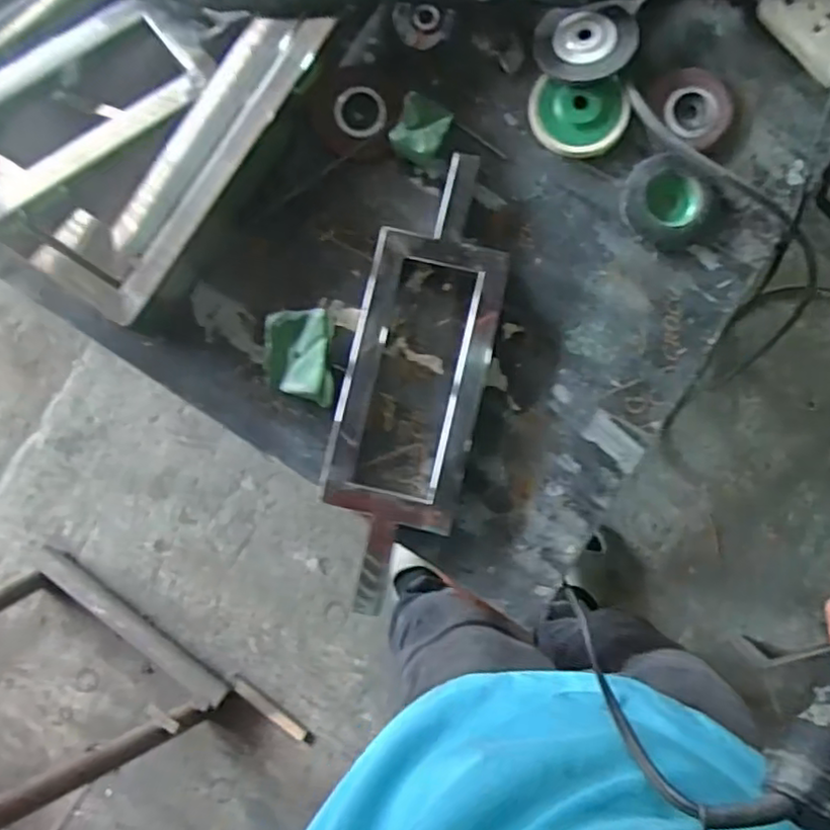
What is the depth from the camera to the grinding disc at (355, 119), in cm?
67.5
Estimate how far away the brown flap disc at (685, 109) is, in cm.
66.5
